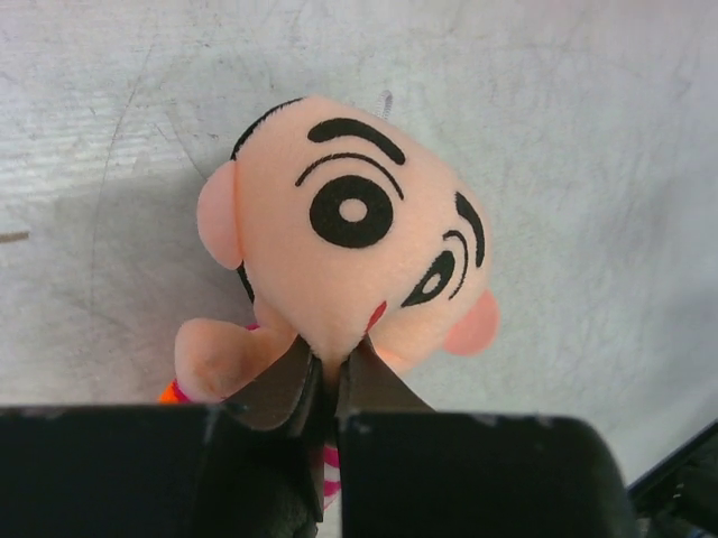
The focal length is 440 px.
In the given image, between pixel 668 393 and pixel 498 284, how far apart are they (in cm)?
27.4

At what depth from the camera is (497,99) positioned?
0.279 metres

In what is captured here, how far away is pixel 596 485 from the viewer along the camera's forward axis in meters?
0.030

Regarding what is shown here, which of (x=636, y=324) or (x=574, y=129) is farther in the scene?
(x=636, y=324)

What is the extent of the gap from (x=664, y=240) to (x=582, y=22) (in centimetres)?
20.7

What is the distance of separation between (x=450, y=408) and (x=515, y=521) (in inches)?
11.30

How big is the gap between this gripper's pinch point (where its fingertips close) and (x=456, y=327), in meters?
0.044

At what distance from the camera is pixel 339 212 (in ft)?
0.377

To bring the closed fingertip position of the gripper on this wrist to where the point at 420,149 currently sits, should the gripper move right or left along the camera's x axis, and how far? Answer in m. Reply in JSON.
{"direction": "right", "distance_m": 0.024}

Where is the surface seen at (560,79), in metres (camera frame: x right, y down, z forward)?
(0.141, -0.135, 0.302)

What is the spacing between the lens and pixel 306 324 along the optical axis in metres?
0.113

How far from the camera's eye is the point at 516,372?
0.325 metres

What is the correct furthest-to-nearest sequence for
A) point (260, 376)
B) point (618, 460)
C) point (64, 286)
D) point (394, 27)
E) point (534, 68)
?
point (618, 460) > point (534, 68) > point (394, 27) > point (64, 286) > point (260, 376)

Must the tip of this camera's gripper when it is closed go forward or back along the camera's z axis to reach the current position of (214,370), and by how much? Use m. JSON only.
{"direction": "back", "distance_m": 0.023}

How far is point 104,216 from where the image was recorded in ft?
0.617

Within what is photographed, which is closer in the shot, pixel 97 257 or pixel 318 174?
pixel 318 174

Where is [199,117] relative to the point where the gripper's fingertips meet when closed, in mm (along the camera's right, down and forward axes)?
(-67, -89, 50)

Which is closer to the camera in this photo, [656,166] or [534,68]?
[534,68]

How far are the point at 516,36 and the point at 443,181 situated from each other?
0.207 meters

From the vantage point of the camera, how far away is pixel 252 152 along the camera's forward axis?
0.124 metres

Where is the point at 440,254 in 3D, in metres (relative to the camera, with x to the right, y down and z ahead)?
(0.025, -0.006, 0.131)

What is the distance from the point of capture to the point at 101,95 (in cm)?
18.1

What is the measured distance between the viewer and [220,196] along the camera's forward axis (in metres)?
0.126

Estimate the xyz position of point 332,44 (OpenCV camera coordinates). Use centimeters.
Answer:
(-1.2, -11.7, 22.4)

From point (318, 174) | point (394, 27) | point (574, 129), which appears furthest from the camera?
point (574, 129)

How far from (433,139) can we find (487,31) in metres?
0.077

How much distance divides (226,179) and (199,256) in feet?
0.301
